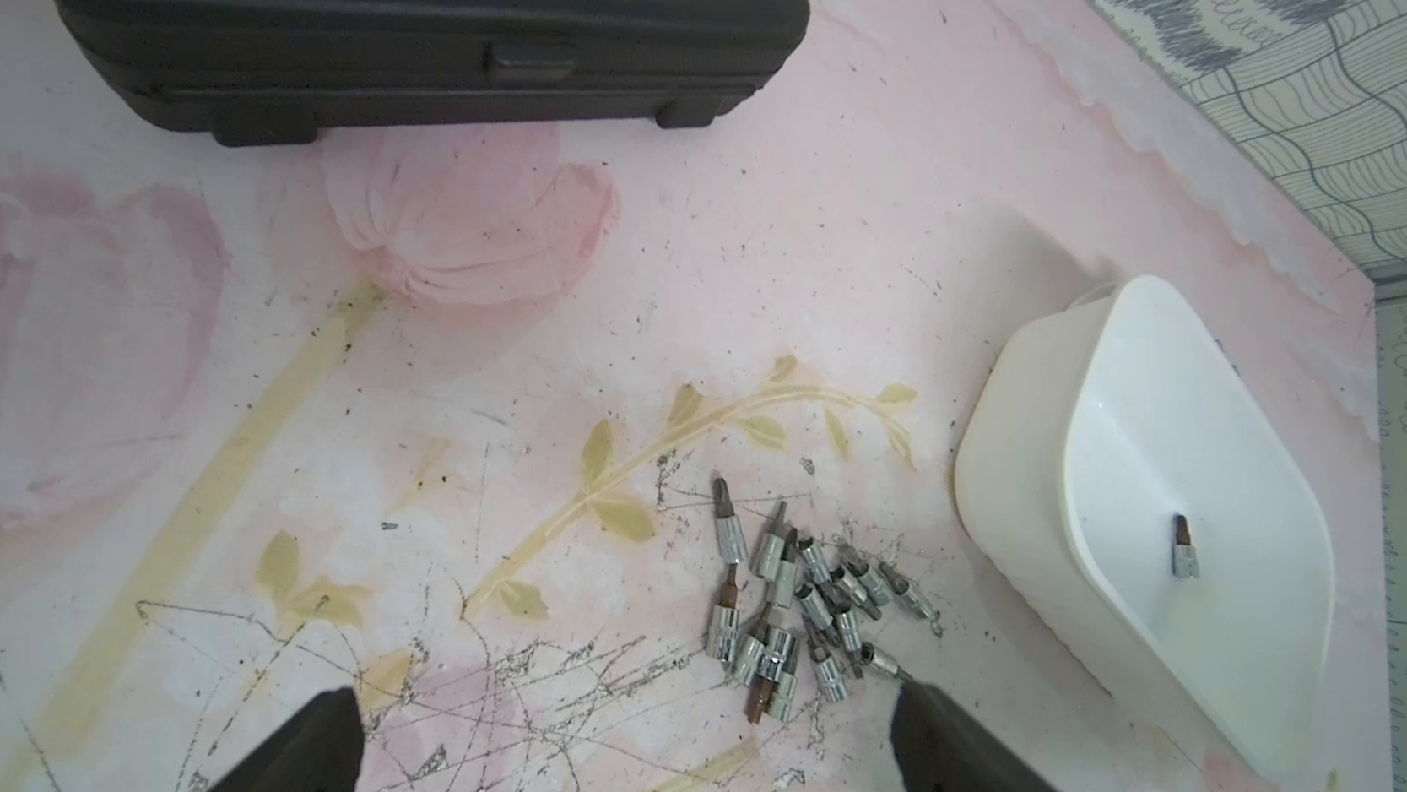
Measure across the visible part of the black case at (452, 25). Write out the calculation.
Real span ≈ 22.0 cm
Opposite edges: (67, 25), (806, 25)
Span in the image = 806 - 67 = 739 px
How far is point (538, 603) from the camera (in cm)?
21.3
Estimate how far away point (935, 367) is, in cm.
31.3
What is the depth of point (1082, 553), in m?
0.242
